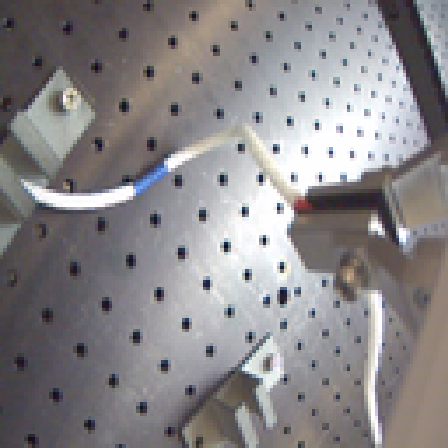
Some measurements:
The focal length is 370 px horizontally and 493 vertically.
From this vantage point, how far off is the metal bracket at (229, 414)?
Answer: 21.6 centimetres.
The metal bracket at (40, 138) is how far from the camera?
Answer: 14.3 centimetres.
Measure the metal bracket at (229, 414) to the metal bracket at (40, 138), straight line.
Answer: 15.9 centimetres.
